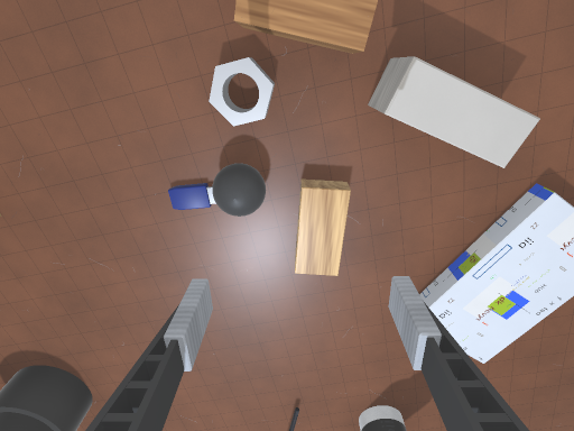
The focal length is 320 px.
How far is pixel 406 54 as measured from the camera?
8.52 inches

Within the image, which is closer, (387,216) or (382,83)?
(382,83)

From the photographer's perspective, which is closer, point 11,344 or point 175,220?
point 175,220

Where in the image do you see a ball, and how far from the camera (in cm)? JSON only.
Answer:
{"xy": [239, 190], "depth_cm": 22.0}

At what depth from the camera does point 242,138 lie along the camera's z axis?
0.243 metres

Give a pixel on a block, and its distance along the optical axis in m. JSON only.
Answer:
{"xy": [452, 110], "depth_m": 0.185}

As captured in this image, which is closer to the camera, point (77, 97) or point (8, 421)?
point (77, 97)

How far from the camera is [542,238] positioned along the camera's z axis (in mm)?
250

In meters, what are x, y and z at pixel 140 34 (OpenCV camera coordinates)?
(-0.099, -0.122, 0.214)

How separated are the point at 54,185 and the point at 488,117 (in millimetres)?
321

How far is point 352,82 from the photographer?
0.224 meters

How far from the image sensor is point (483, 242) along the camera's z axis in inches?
10.50

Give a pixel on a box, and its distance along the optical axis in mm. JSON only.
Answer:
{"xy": [508, 276], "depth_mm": 266}

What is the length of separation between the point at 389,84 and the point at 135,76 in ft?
0.574

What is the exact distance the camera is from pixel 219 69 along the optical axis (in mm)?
204

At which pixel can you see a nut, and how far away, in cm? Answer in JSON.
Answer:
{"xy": [224, 99], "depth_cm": 21.4}

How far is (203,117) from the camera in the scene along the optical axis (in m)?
0.237

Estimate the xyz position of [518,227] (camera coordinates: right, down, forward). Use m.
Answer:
(0.180, 0.009, 0.246)

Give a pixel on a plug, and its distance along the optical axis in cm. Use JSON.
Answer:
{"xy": [191, 196], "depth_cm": 25.6}

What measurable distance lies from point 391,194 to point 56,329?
359 millimetres

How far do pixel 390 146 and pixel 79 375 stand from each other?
1.341ft

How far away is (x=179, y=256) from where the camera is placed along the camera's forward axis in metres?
0.289
